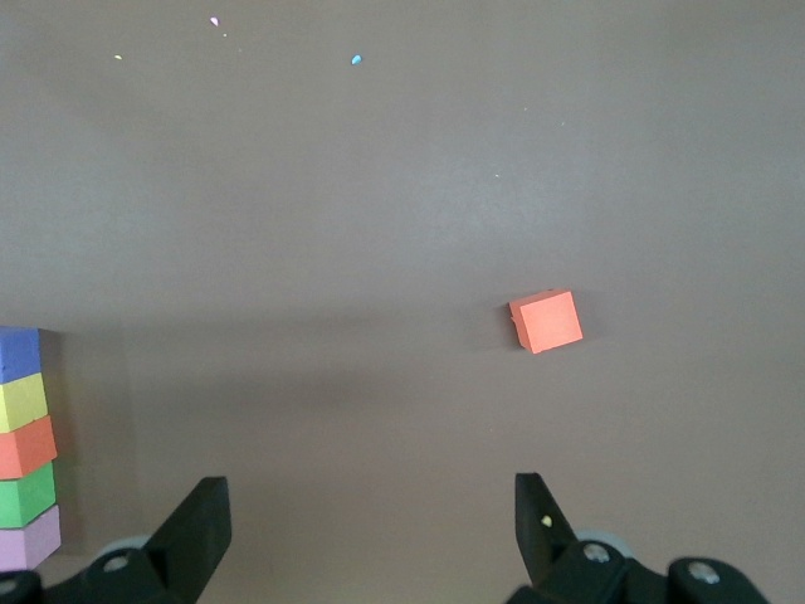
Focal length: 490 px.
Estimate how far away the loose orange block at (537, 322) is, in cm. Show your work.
True size ~ 7.3 cm
Edges: (516, 329), (577, 312)
Size in pixels = sqrt((577 - 516)**2 + (329 - 312)**2) = 63 px
Distance from the camera = focal length * true size / size in pixels = 490 * 7.3 / 63 = 56.8 cm
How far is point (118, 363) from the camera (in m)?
0.63
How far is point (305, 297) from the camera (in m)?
0.62
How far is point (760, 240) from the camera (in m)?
0.61
